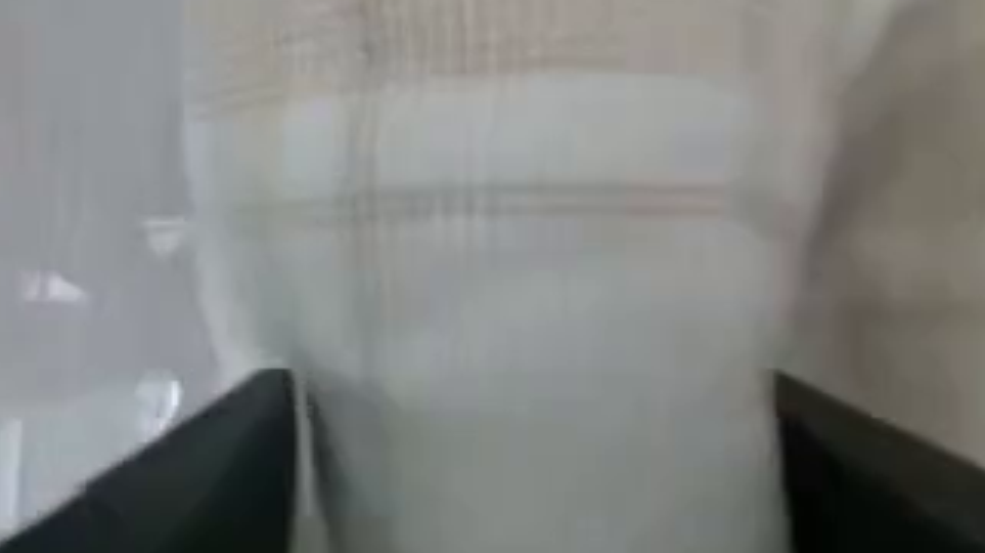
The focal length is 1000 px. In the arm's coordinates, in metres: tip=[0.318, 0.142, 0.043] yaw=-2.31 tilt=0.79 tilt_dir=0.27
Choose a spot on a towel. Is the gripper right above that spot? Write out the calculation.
Towel: pixel (492, 142)
Spot straight below the gripper: (524, 410)
Gap right in the image ~ 0.007 m, after correcting for the viewing angle (in raw pixels, the point is left of the landing spot)
Gap up in the image ~ 0.028 m
Image right, in the arm's axes = (cos(yaw), sin(yaw)) = (cos(-2.31), sin(-2.31)) = (-0.674, -0.739)
Image up, in the arm's axes = (-sin(yaw), cos(yaw)) = (0.739, -0.674)
Move = gap right * image right + gap up * image up = 0.007 * (-0.674, -0.739) + 0.028 * (0.739, -0.674) = (0.016, -0.024) m
Target = tip + move = (0.318, 0.142) + (0.016, -0.024) = (0.334, 0.118) m
Distance to move = sqrt(0.016**2 + (-0.024)**2) = 0.029 m
Lined up (within 0.02 m)? 0.029 >= 0.02, so no
